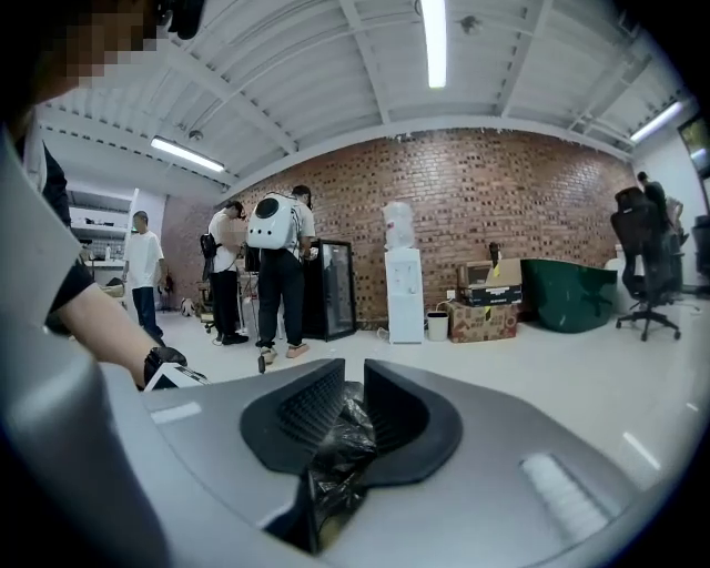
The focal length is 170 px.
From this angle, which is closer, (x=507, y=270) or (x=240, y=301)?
(x=507, y=270)

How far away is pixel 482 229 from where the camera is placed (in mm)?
1538

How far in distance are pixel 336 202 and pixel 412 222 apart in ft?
3.42

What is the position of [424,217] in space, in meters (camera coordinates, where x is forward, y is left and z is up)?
(1.730, -0.763, 0.677)

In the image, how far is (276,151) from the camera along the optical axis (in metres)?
2.28

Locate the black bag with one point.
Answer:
(338,444)

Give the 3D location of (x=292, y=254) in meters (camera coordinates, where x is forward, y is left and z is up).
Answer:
(1.253, 0.496, 0.188)

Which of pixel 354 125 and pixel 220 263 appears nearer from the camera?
pixel 220 263

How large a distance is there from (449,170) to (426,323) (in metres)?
1.79

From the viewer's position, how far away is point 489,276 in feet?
4.04

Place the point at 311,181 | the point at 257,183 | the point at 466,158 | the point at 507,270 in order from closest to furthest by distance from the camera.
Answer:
the point at 507,270 < the point at 466,158 < the point at 311,181 < the point at 257,183

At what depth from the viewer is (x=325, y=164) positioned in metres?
2.08

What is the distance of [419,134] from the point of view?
168.3 centimetres

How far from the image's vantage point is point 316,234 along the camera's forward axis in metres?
2.14

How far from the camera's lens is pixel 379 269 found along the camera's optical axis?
190.3 centimetres

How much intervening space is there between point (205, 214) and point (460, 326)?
4.86m

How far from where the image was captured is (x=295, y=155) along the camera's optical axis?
222.4 cm

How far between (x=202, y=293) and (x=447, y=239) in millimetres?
3440
